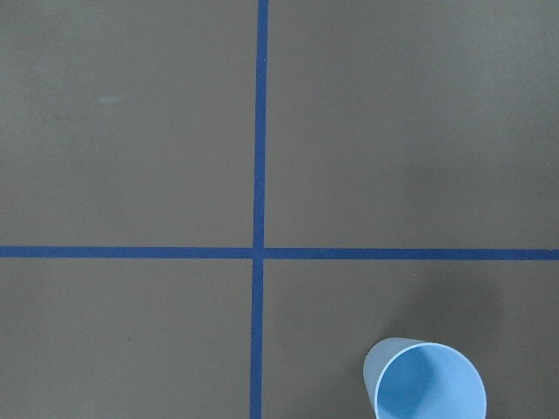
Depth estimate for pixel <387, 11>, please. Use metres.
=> 0.406 m.
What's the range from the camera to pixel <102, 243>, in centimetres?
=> Pixel <102, 243> sits about 36.8 cm away.
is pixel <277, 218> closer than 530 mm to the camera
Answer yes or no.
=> yes
